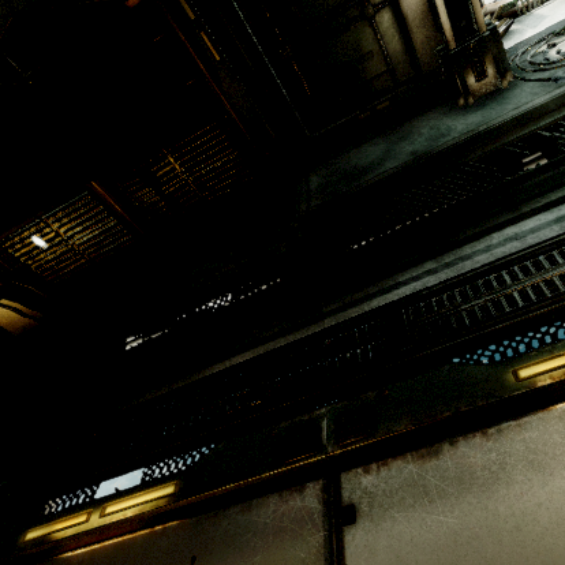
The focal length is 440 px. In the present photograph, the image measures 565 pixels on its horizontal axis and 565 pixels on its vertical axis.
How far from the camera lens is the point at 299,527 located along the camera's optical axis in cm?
227

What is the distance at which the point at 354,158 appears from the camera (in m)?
3.90

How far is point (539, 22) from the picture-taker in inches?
150

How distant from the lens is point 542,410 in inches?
76.8

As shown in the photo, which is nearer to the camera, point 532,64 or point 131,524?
point 131,524

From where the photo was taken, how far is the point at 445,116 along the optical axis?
3543mm

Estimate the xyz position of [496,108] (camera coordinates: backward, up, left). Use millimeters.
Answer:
(-3206, 1338, -1659)

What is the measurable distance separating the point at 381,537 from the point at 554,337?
1398 mm

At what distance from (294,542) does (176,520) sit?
35.4 inches

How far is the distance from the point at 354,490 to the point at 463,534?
600 millimetres

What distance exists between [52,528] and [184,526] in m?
1.23

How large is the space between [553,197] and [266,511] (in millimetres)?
2774

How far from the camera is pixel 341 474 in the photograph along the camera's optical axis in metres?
2.34

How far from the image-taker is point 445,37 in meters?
3.38

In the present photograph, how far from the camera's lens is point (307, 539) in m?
2.20

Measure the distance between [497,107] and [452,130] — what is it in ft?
1.21

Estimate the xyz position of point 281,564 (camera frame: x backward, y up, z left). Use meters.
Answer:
(-2.19, -1.43, -0.01)

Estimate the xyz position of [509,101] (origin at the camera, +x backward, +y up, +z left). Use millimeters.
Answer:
(-3167, 1380, -1749)

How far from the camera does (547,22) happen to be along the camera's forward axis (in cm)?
374
